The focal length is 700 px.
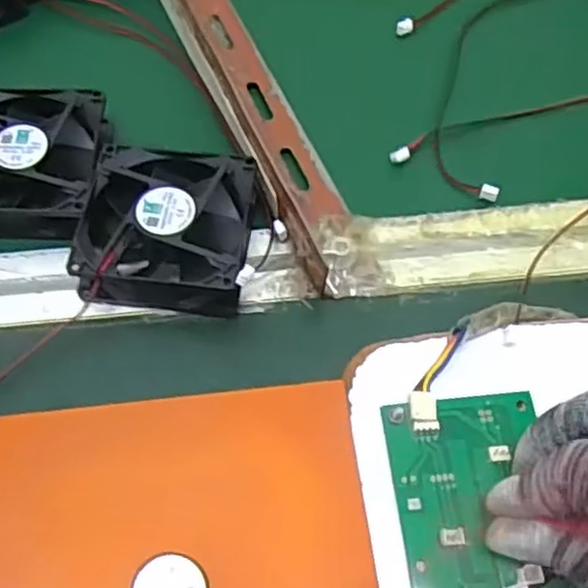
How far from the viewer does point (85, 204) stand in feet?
1.123

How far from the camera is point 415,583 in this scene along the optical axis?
0.268 m

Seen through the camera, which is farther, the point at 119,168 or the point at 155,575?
the point at 119,168

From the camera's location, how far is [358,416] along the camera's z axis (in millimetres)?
301

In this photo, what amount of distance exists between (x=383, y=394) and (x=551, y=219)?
0.143 metres

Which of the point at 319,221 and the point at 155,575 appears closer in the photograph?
the point at 155,575

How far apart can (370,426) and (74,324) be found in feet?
0.470

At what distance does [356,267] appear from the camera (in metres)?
0.352

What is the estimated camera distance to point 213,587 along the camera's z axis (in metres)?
0.260

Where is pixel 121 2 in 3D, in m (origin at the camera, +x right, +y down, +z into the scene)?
(-0.108, -0.179, 0.444)

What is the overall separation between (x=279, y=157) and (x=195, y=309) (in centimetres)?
10.3

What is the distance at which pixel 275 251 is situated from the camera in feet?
1.178

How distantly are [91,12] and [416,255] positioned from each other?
25.5 centimetres

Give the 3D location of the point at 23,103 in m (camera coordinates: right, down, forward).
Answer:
(-0.144, -0.100, 0.374)

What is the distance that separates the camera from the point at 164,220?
0.334 meters

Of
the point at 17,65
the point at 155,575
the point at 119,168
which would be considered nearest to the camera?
the point at 155,575

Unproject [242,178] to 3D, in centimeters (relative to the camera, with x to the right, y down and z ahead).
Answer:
(-2.6, -5.7, 35.5)

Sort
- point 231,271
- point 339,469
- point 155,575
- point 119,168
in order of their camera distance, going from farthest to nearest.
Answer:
point 119,168 > point 231,271 > point 339,469 > point 155,575

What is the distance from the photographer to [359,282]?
1.148ft

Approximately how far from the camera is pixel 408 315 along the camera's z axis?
34.7 cm

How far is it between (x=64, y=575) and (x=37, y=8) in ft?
1.134

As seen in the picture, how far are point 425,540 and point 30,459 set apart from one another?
0.538ft

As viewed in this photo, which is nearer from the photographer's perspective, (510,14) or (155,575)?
(155,575)
